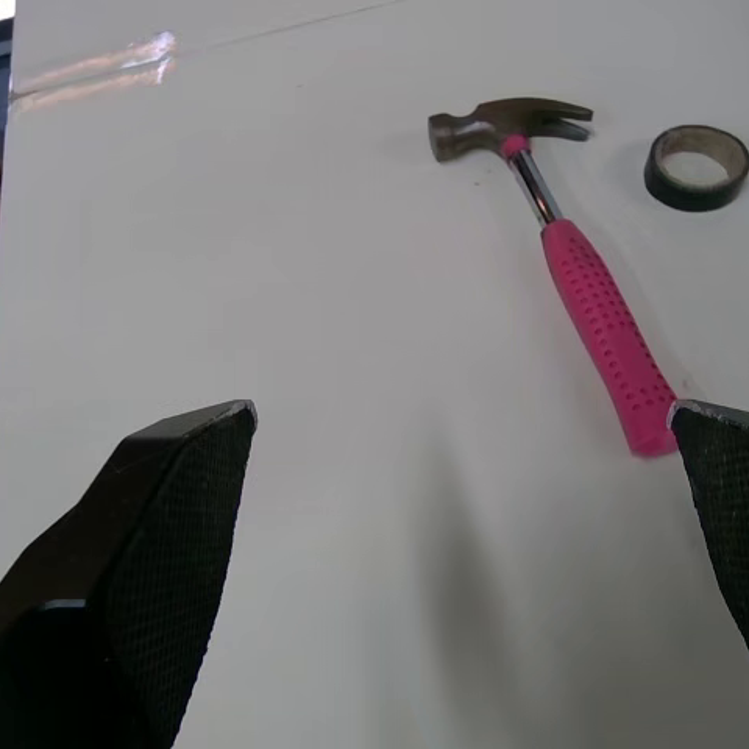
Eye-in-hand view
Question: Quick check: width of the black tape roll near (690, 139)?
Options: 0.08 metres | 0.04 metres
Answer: 0.04 metres

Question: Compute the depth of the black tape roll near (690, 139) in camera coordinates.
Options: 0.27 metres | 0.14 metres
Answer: 0.27 metres

